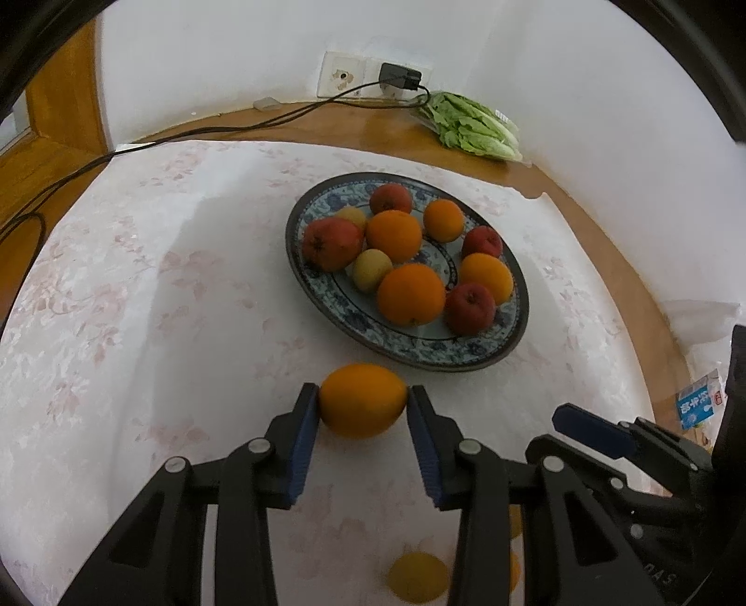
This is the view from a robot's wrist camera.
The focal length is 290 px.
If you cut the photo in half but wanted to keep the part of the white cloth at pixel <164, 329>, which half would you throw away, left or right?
right

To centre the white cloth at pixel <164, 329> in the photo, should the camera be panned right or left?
left

